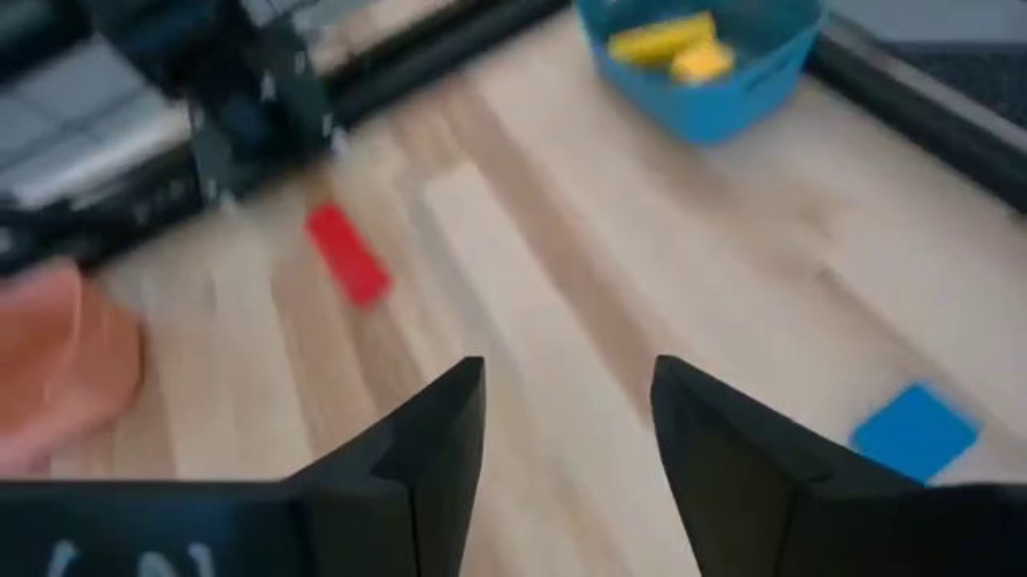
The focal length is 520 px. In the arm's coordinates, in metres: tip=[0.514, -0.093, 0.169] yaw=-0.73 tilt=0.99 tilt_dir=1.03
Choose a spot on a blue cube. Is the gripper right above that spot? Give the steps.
Blue cube: pixel (915, 431)
Where the gripper would land: (639, 528)
Error right in the image ≈ 0.121 m
Error up in the image ≈ 0.028 m
Image right, in the arm's axes = (cos(yaw), sin(yaw)) = (cos(-0.73), sin(-0.73)) = (0.745, -0.667)
Image up, in the arm's axes = (-sin(yaw), cos(yaw)) = (0.667, 0.745)
Move = error right × image right + error up × image up = 0.121 × (0.745, -0.667) + 0.028 × (0.667, 0.745) = (0.109, -0.060) m
Target = tip + move = (0.514, -0.093) + (0.109, -0.060) = (0.623, -0.153) m
Distance to move = √(0.109² + (-0.060)²) = 0.124 m
Lined up (within 0.02 m)? 0.124 ≥ 0.02, so no
